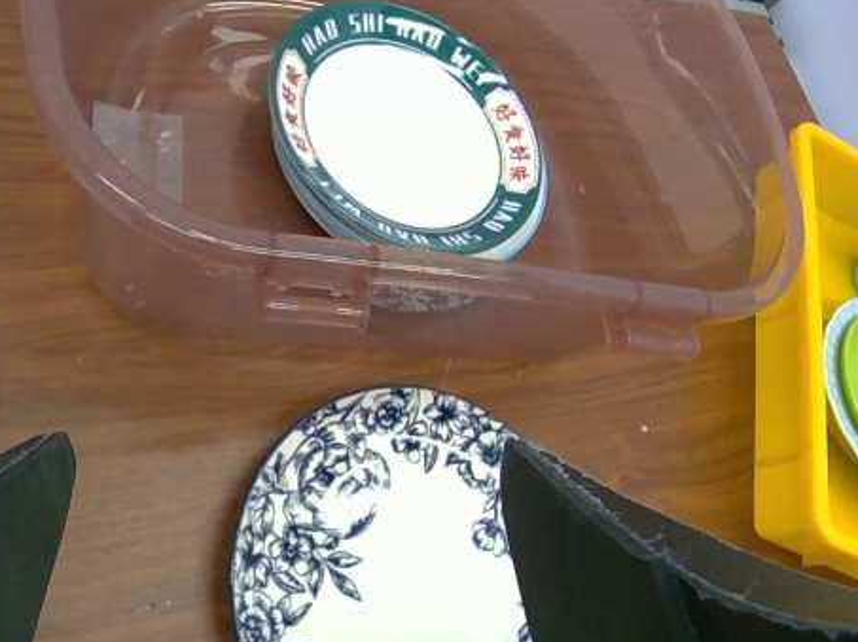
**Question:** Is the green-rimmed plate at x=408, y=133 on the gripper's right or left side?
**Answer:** right

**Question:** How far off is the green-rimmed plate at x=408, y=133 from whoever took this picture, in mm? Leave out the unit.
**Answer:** 504

